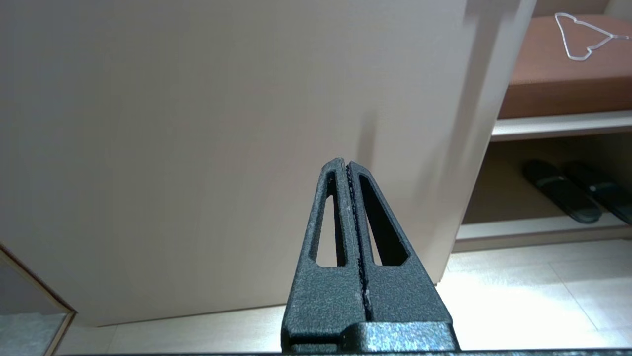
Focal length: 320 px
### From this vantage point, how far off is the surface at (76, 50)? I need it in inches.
About 16 inches.

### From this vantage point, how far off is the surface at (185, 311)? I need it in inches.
About 33 inches.

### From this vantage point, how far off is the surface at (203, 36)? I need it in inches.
About 17 inches.

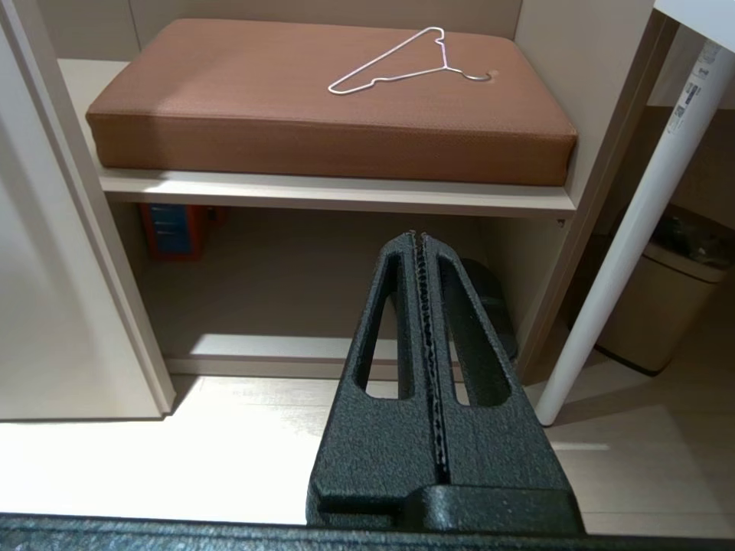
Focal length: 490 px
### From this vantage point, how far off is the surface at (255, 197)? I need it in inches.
About 27 inches.

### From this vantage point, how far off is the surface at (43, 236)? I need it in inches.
About 24 inches.

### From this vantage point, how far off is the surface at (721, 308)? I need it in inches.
About 45 inches.

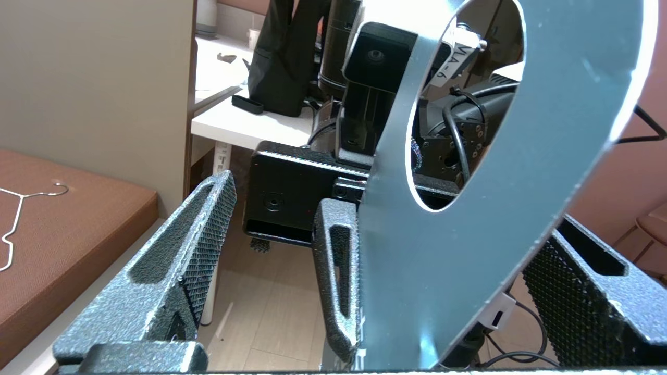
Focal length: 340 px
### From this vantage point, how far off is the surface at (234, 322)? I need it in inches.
About 46 inches.

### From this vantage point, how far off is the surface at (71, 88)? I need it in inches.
About 29 inches.

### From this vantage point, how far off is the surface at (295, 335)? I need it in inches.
About 47 inches.

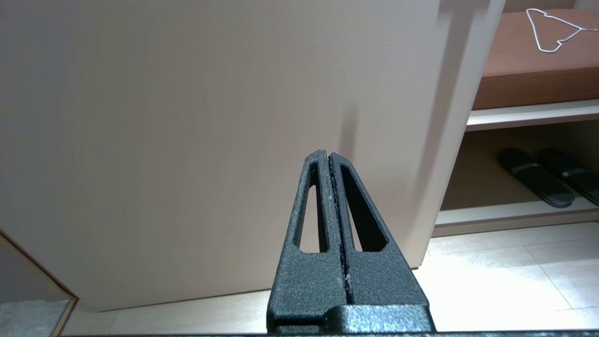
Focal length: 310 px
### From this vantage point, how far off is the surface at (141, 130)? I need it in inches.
About 20 inches.

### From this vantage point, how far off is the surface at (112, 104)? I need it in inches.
About 19 inches.

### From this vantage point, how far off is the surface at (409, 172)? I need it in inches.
About 25 inches.

